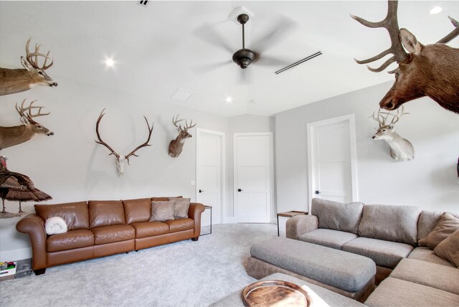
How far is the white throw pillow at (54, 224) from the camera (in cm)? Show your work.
Endpoints: (44, 225), (67, 226)
Real span ≈ 30.3 cm
Apparent span = √((67 − 44)² + (226 − 225)²) = 23 px
Focal length ≈ 220 px
Depth = focal length × real span / apparent span = 220 × 30.3 / 23 = 289.8 cm
